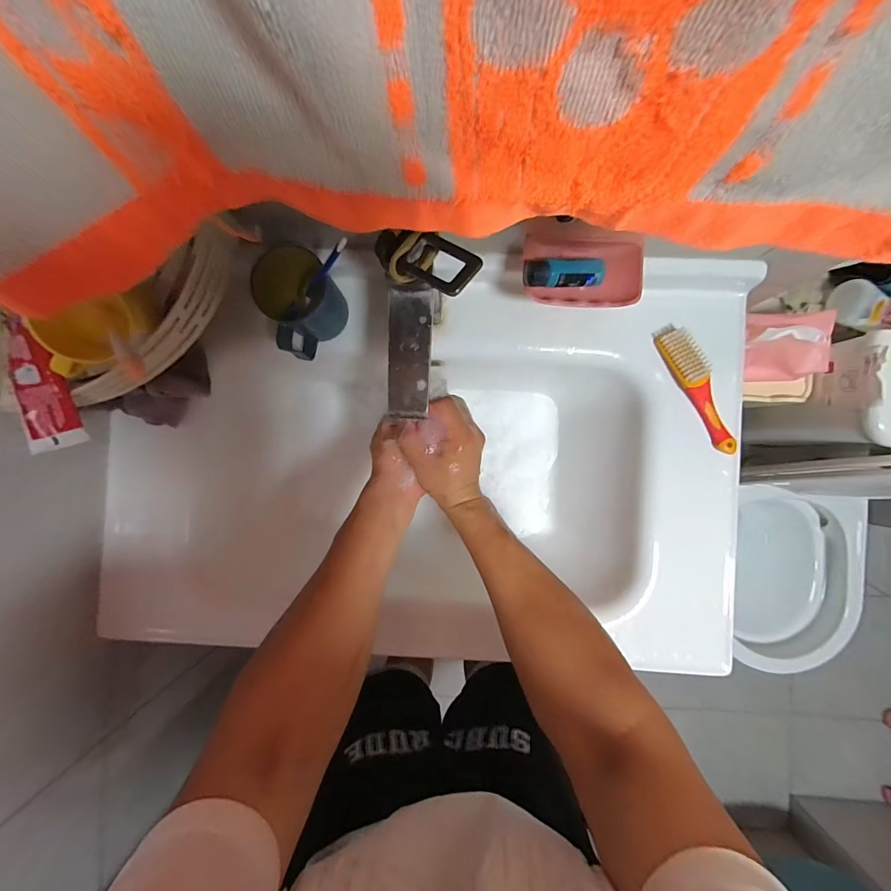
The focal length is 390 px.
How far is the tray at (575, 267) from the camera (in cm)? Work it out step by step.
Edges: (523, 269), (642, 276)
True size parallel to the image plane ≈ 12.9 cm
Apparent size = √((642 − 523)² + (276 − 269)²) = 119 px
Distance = focal length × true size / apparent size = 390 × 12.9 / 119 = 42.3 cm
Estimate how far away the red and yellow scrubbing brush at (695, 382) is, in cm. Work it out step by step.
Edges: (665, 326), (737, 452)
True size parallel to the image plane ≈ 17.9 cm
Apparent size = √((737 − 665)² + (452 − 326)²) = 145 px
Distance = focal length × true size / apparent size = 390 × 17.9 / 145 = 48.1 cm
